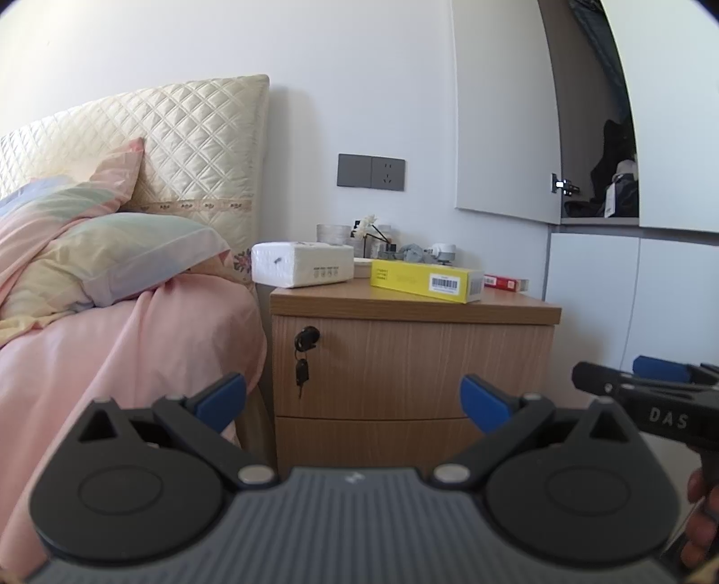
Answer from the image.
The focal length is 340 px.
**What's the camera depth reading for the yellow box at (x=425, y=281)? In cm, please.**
approximately 43.4 cm

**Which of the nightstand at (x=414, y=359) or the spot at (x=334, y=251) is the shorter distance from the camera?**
the nightstand at (x=414, y=359)

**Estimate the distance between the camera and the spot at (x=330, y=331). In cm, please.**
approximately 40.6 cm

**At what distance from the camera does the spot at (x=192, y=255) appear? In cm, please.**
approximately 45.4 cm

